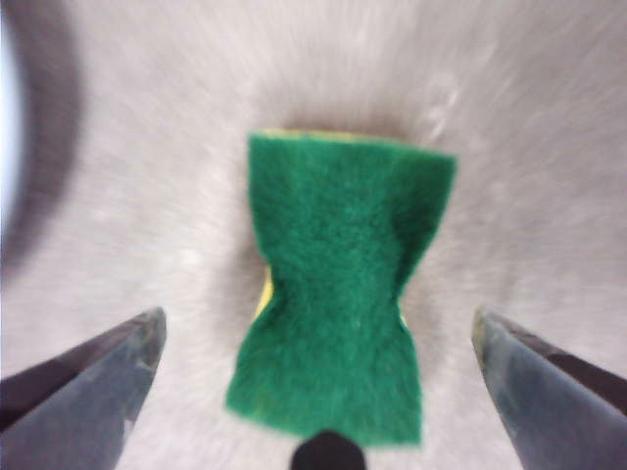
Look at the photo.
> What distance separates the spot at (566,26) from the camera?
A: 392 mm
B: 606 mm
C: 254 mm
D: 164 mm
D
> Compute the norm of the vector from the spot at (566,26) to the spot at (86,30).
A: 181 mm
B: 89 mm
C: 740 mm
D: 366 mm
A
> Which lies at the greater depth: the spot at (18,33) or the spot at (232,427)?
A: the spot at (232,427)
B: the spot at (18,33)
B
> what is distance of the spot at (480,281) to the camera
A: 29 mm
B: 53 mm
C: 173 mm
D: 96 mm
C
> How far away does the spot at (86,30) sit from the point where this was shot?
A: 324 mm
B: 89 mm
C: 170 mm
C
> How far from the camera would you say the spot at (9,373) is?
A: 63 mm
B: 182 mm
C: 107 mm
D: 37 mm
B
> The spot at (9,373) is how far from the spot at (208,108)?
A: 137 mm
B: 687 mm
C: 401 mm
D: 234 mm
A
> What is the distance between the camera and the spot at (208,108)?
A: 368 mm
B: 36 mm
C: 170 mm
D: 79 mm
C
